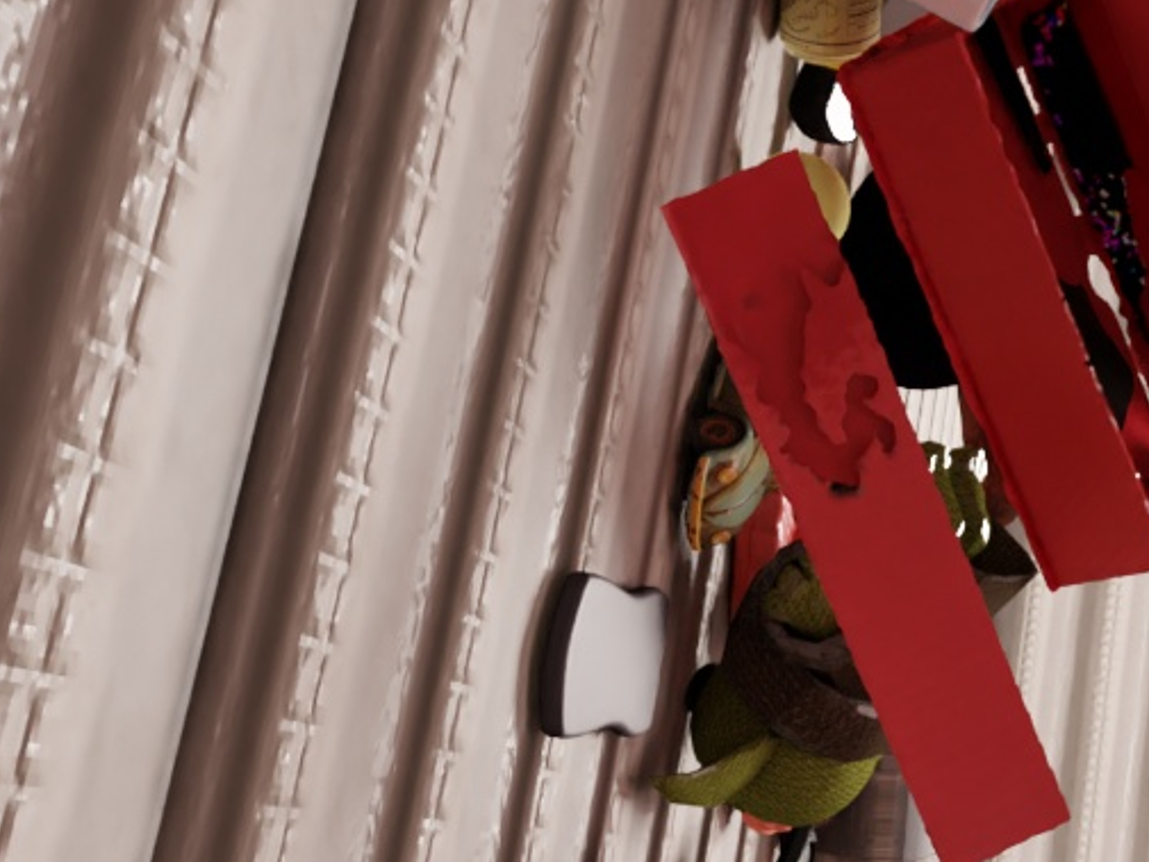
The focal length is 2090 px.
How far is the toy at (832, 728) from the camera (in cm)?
75.6
